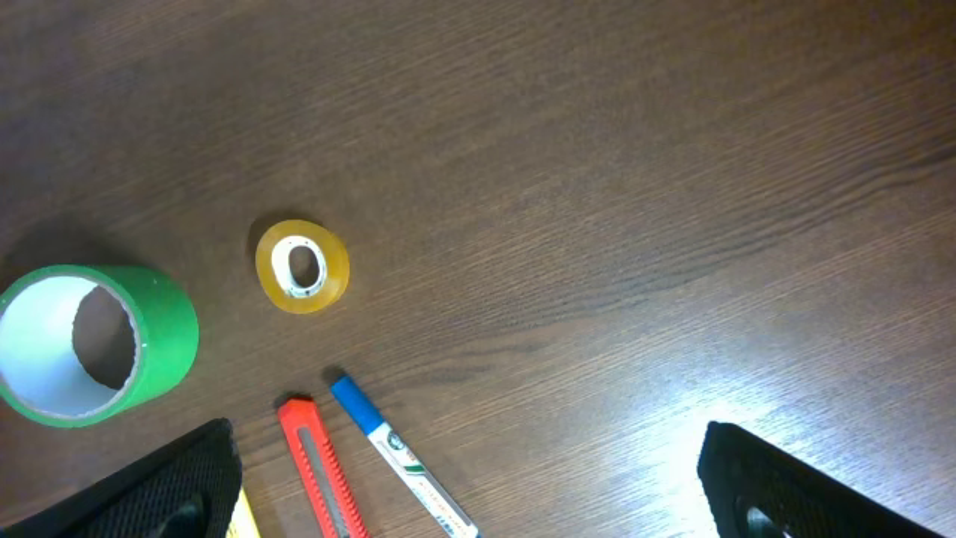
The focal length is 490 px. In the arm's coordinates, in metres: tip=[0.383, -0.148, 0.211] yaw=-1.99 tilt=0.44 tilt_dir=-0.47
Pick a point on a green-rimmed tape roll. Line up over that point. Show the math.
Green-rimmed tape roll: pixel (51, 390)
Where the gripper would land: (468, 325)
Offset right in the picture ≈ -0.242 m
Offset up in the picture ≈ -0.036 m
Picture right, in the arm's axes = (cos(yaw), sin(yaw)) = (cos(-1.99), sin(-1.99)) = (-0.407, -0.913)
Picture up, in the arm's axes = (-sin(yaw), cos(yaw)) = (0.913, -0.407)
Move = offset right · picture right + offset up · picture up = -0.242 · (-0.407, -0.913) + (-0.036) · (0.913, -0.407) = (0.066, 0.236) m
Goal = tip + move = (0.383, -0.148) + (0.066, 0.236) = (0.449, 0.088) m
Distance to move = √(0.066² + 0.236²) = 0.245 m
Lined up before moving (within 0.02 m)? 0.245 ≥ 0.02, so no
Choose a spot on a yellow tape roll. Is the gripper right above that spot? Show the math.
Yellow tape roll: pixel (300, 299)
Where the gripper would land: (468, 325)
Offset right in the picture ≈ -0.102 m
Offset up in the picture ≈ 0.017 m
Picture right, in the arm's axes = (cos(yaw), sin(yaw)) = (cos(-1.99), sin(-1.99)) = (-0.407, -0.913)
Picture up, in the arm's axes = (-sin(yaw), cos(yaw)) = (0.913, -0.407)
Move = offset right · picture right + offset up · picture up = -0.102 · (-0.407, -0.913) + 0.017 · (0.913, -0.407) = (0.057, 0.086) m
Goal = tip + move = (0.383, -0.148) + (0.057, 0.086) = (0.440, -0.062) m
Distance to move = √(0.057² + 0.086²) = 0.103 m
Lined up (within 0.02 m)? 0.103 ≥ 0.02, so no
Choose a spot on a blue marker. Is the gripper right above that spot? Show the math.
Blue marker: pixel (410, 470)
Where the gripper would land: (468, 325)
Offset right in the picture ≈ -0.037 m
Offset up in the picture ≈ -0.090 m
Picture right, in the arm's axes = (cos(yaw), sin(yaw)) = (cos(-1.99), sin(-1.99)) = (-0.407, -0.913)
Picture up, in the arm's axes = (-sin(yaw), cos(yaw)) = (0.913, -0.407)
Move = offset right · picture right + offset up · picture up = -0.037 · (-0.407, -0.913) + (-0.090) · (0.913, -0.407) = (-0.067, 0.070) m
Goal = tip + move = (0.383, -0.148) + (-0.067, 0.070) = (0.316, -0.078) m
Distance to move = √((-0.067)² + 0.070²) = 0.097 m
Lined up (within 0.02 m)? 0.097 ≥ 0.02, so no
